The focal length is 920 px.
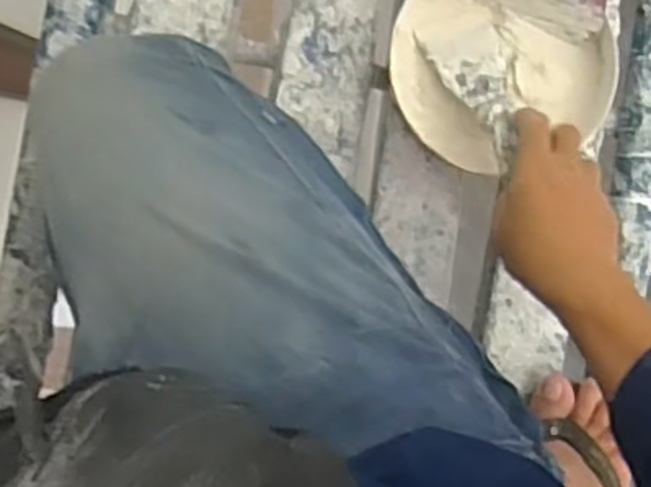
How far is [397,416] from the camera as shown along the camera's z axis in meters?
0.457

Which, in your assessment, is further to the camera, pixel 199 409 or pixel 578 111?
pixel 578 111

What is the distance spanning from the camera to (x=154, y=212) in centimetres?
51.8

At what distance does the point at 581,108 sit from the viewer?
0.717m

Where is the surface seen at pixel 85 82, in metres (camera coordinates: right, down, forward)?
(-0.147, -0.100, 0.587)

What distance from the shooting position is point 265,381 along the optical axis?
18.34 inches

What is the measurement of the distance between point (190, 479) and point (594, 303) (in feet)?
1.143

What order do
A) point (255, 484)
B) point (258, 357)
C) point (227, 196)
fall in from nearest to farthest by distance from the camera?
point (255, 484), point (258, 357), point (227, 196)

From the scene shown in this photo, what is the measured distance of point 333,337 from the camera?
0.475 metres

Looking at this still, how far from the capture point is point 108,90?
0.568 m

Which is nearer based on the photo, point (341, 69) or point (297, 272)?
point (297, 272)

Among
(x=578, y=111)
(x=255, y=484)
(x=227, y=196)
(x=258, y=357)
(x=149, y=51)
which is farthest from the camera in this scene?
(x=578, y=111)

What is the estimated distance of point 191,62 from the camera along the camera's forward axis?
59.7 centimetres

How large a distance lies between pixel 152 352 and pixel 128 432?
300mm

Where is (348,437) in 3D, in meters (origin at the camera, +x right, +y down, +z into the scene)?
(0.012, 0.090, 0.447)

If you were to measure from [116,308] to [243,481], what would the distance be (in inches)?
13.06

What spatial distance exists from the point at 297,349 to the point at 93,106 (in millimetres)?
207

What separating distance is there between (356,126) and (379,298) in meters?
0.256

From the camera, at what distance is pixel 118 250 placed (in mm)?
527

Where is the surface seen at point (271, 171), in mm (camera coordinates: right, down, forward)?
(-31, -42, 543)

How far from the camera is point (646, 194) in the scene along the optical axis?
2.398ft

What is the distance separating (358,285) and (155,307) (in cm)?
10.6

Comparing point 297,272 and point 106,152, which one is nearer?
point 297,272
